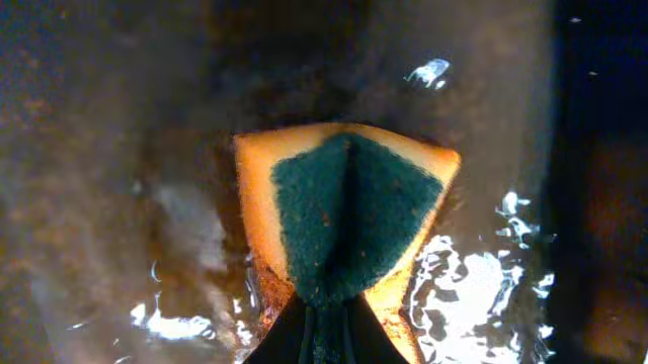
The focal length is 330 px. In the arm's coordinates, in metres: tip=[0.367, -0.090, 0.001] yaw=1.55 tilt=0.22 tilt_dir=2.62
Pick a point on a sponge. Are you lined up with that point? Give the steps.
Sponge: at (342, 182)
Spot straight below the gripper: (321, 285)
Offset right in the picture ≈ 0.004 m
Offset up in the picture ≈ 0.036 m
Picture right, in the arm's axes = (cos(yaw), sin(yaw)) = (cos(1.55), sin(1.55)) = (0.021, 1.000)
Picture up, in the arm's axes = (-sin(yaw), cos(yaw)) = (-1.000, 0.021)
Move = offset right × picture right + offset up × picture up = 0.004 × (0.021, 1.000) + 0.036 × (-1.000, 0.021) = (-0.036, 0.005) m
Target = tip + move = (0.367, -0.090) + (-0.036, 0.005) = (0.331, -0.085) m
Length of the move = √((-0.036)² + 0.005²) = 0.036 m
Lined up (within 0.02 m)? 0.036 ≥ 0.02, so no
